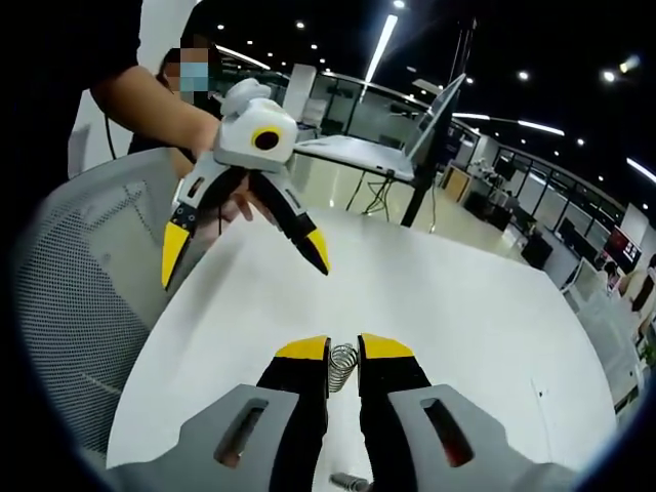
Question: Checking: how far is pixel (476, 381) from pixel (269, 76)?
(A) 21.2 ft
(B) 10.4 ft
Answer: (A) 21.2 ft

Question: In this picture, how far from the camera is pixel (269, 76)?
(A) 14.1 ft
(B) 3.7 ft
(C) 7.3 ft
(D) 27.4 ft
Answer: (A) 14.1 ft

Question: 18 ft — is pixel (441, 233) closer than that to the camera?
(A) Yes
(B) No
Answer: (A) Yes

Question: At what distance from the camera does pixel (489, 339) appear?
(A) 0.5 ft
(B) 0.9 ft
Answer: (B) 0.9 ft

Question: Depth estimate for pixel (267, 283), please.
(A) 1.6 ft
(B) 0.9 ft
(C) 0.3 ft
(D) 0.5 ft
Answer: (B) 0.9 ft

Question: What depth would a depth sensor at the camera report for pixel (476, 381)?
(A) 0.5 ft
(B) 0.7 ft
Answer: (B) 0.7 ft

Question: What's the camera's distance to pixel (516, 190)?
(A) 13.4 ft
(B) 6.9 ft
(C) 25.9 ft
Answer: (A) 13.4 ft

